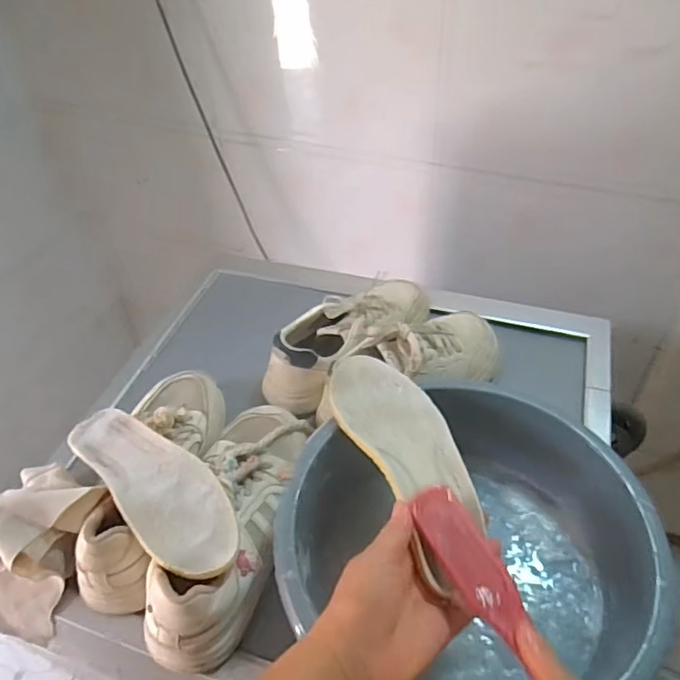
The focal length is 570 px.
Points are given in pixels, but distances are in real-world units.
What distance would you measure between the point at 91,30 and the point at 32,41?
131 mm

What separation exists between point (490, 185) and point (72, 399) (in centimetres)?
128.2

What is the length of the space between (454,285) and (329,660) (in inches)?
36.10

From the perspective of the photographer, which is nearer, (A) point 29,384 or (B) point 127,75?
(B) point 127,75

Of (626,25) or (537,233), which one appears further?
(537,233)

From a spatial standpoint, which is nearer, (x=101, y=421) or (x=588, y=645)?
(x=588, y=645)

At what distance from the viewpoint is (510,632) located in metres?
0.354

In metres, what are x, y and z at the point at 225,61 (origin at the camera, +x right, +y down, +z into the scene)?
(-0.216, -0.525, 1.072)

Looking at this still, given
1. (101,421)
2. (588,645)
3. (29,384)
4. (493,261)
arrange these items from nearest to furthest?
1. (588,645)
2. (101,421)
3. (493,261)
4. (29,384)

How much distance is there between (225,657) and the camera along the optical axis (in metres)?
0.482

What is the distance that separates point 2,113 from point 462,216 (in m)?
1.090

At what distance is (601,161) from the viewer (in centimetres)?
90.8

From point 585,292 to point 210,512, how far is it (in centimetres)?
84.2

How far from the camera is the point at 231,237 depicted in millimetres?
1400

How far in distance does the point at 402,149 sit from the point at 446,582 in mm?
844

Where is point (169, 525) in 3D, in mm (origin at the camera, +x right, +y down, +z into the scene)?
(-146, 159, 488)

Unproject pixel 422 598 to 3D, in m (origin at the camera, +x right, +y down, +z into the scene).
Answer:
(0.057, 0.177, 0.390)

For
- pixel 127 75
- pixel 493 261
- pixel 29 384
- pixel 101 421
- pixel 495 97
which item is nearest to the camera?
pixel 101 421

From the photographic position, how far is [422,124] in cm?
97.5

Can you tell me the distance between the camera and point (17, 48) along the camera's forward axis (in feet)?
4.191

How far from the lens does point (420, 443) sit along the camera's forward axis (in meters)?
0.481

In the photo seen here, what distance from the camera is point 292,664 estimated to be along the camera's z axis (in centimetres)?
33.0

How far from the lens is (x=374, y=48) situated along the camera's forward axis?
97.0 cm
